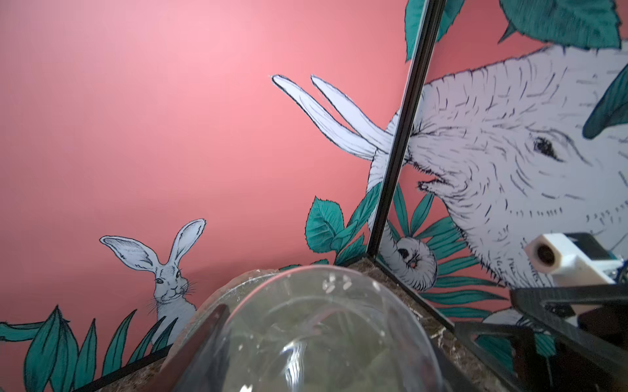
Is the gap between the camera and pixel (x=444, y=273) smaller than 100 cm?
yes
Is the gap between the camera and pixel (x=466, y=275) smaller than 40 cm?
no
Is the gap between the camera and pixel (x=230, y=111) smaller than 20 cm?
no
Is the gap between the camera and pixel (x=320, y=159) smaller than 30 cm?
no
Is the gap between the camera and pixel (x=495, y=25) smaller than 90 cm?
yes
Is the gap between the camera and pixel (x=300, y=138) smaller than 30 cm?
no
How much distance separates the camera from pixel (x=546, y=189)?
~46.5 cm
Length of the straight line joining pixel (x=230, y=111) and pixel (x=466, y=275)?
~72.9 cm
